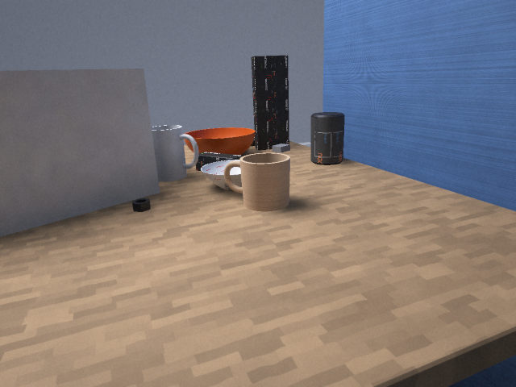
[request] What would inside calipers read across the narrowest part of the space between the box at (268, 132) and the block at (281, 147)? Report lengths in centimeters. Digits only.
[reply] 1
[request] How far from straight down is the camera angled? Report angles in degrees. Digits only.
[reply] 72
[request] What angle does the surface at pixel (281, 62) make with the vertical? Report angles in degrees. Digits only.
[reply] 0
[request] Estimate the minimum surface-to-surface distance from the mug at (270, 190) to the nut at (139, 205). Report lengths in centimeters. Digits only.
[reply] 13
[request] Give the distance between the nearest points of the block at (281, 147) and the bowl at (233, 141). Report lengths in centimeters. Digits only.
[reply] 6
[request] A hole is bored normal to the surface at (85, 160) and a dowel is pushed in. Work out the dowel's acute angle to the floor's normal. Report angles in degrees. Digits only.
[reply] 90
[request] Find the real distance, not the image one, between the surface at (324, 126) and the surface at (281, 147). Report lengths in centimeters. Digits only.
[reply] 19
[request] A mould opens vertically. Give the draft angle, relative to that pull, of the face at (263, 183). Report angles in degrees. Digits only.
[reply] 2
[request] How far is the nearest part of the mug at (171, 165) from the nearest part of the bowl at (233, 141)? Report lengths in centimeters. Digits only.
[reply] 7
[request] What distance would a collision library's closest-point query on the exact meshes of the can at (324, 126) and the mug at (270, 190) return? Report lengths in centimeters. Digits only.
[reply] 23
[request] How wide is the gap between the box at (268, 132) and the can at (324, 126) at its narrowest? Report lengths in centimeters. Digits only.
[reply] 16
